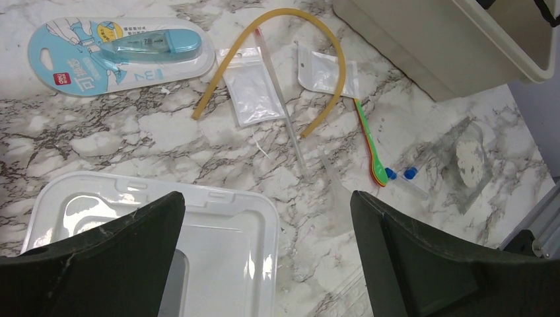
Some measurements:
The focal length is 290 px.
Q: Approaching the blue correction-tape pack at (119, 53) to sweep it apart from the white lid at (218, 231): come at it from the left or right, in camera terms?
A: Right.
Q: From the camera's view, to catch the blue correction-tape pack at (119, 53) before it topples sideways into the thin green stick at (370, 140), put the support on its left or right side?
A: Right.
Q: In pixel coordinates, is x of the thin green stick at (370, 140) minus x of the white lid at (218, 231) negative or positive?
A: Positive.
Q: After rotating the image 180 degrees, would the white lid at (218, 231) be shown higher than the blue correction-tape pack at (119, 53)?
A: Yes.
